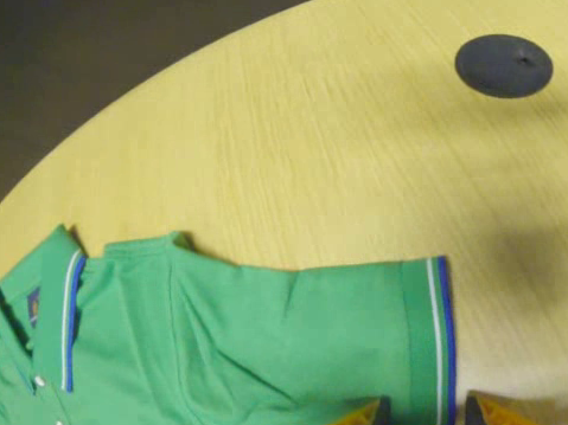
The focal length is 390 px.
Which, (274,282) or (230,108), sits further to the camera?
(230,108)

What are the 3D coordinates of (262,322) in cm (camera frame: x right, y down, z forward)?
(-1.2, 5.6, 17.0)

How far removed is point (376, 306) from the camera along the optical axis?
0.15 metres

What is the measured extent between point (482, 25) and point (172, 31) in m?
0.23

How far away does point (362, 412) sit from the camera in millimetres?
125

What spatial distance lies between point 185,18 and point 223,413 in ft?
0.96

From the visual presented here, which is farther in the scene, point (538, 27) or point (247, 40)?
point (247, 40)

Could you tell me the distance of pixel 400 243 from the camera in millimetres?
159

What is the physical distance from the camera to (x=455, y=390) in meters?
0.12

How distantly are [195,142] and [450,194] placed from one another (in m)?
0.16

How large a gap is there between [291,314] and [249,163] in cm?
9.7

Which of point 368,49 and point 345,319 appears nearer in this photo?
point 345,319

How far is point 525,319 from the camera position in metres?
0.12

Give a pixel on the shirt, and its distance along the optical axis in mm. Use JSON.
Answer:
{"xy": [221, 355], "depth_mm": 175}

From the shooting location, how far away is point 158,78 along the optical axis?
0.30 meters

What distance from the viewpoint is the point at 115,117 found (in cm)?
30.3

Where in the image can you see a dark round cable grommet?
(503,65)

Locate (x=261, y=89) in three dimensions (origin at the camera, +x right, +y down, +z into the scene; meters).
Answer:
(-0.019, -0.088, 0.236)

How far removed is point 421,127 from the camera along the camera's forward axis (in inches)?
6.97
